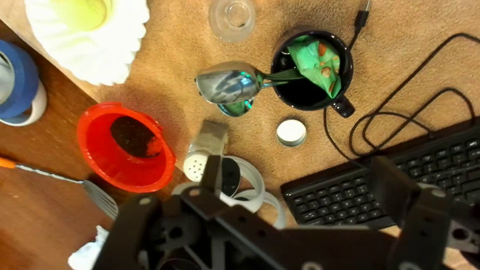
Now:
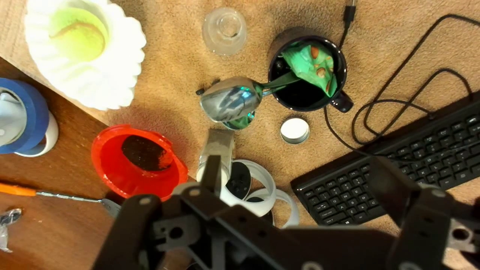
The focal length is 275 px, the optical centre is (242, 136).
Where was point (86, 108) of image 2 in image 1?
[78, 82]
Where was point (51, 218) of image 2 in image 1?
[27, 194]
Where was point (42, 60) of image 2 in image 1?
[38, 24]
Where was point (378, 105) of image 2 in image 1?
[379, 117]
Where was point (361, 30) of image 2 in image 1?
[371, 37]
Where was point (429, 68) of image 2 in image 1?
[435, 86]
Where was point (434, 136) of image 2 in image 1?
[433, 156]
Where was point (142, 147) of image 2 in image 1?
[132, 130]
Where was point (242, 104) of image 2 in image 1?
[240, 91]
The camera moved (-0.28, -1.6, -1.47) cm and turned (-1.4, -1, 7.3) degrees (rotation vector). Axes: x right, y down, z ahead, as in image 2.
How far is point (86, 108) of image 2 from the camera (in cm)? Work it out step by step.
Match in image 1: (78, 82)
Lens distortion: small
Without the rotation = (78, 82) rotated by (1.4, 1, -7.3) degrees = (78, 96)
Parallax in y = 96 − 108 = -12 px
Pixels from centre = 96 − 136 = -40 px
Depth = (focal length × move down − pixels from centre × move ahead) / parallax = (275 × (-1.6) − (-40) × (-1.47)) / (-12) = (-440 − 58.8) / (-12) = -498.8 / (-12) = 41.6 cm
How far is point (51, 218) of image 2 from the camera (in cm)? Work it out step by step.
Match in image 1: (27, 194)
Lens distortion: small
Without the rotation = (27, 194) rotated by (1.4, 1, -7.3) degrees = (44, 212)
Parallax in x = 44 − 51 = -7 px, too small to triangulate
Depth ≈ 53.7 cm
